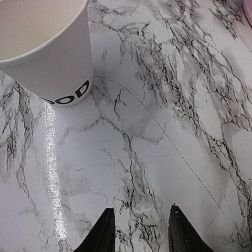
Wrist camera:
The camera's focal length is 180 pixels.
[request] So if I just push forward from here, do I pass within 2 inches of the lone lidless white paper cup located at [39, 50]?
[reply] No
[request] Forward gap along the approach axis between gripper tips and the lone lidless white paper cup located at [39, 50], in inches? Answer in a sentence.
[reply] Looking down the gripper's axis, the fingertips are behind the lone lidless white paper cup located at [39, 50] by 1 inch.
